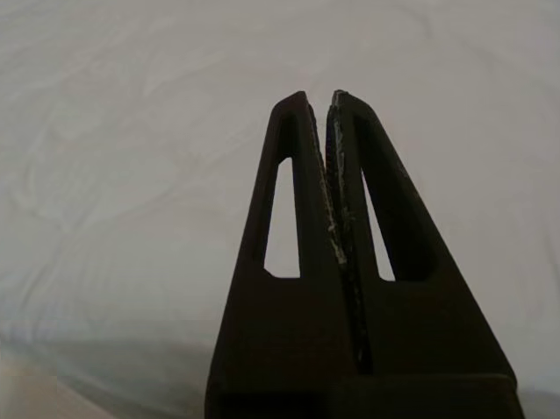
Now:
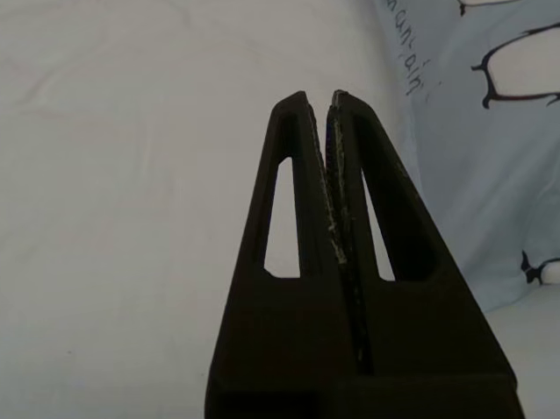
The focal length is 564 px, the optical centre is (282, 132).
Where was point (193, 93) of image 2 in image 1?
[434, 105]
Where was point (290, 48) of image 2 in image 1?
[520, 60]
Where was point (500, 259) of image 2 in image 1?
out of view
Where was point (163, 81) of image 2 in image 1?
[408, 92]
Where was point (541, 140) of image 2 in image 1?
out of view
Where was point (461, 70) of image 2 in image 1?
out of view
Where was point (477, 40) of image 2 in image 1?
out of view
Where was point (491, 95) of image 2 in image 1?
out of view
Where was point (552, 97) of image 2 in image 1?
out of view
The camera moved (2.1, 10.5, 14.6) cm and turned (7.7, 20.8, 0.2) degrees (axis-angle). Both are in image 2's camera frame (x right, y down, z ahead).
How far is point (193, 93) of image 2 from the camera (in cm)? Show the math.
In image 1: (434, 105)
Lens distortion: small
Corrected for the turn = (434, 105) rotated by (-7.7, -20.8, -0.2) degrees = (225, 181)
Disparity in y = 181 − 93 = 88 px
Pixels from centre = 181 − 132 = 49 px
Depth = (focal length × move down − pixels from centre × move ahead) / disparity = (564 × 10.5 − 49 × 14.6) / 88 = (5922 − 715.4) / 88 = 5206.6 / 88 = 59.2 cm
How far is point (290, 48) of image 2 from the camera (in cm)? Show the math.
In image 1: (520, 60)
Lens distortion: small
Corrected for the turn = (520, 60) rotated by (-7.7, -20.8, -0.2) degrees = (301, 139)
Disparity in y = 139 − 48 = 91 px
Pixels from centre = 139 − 132 = 7 px
Depth = (focal length × move down − pixels from centre × move ahead) / disparity = (564 × 10.5 − 7 × 14.6) / 91 = (5922 − 102.2) / 91 = 5819.8 / 91 = 64.0 cm
